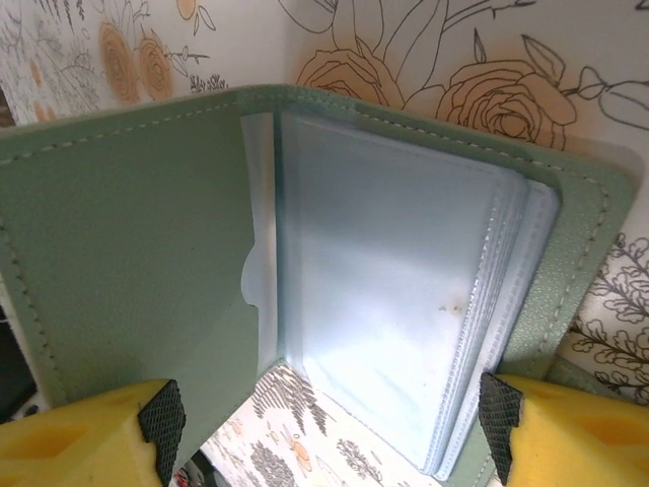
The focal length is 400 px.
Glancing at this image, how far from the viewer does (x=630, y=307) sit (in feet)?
0.231

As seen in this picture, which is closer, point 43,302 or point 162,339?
point 43,302

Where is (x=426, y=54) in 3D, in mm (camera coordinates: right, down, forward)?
(20, -39, 81)

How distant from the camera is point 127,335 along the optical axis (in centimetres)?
8.6

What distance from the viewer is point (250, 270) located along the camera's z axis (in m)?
0.120

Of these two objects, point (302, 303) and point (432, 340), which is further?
point (302, 303)

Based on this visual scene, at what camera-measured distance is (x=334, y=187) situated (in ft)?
0.349

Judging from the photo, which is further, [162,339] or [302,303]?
[302,303]

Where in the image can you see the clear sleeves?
(385, 294)

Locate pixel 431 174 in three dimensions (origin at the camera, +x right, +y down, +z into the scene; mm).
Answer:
(23, -15, 86)

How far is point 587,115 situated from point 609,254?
0.081ft

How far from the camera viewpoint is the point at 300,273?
130 millimetres

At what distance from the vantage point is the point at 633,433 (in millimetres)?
67

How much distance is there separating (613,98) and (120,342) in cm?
10.3

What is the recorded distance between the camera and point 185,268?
0.095 m

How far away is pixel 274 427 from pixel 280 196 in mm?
148

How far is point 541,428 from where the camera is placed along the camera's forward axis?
69 mm

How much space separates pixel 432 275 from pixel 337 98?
49mm
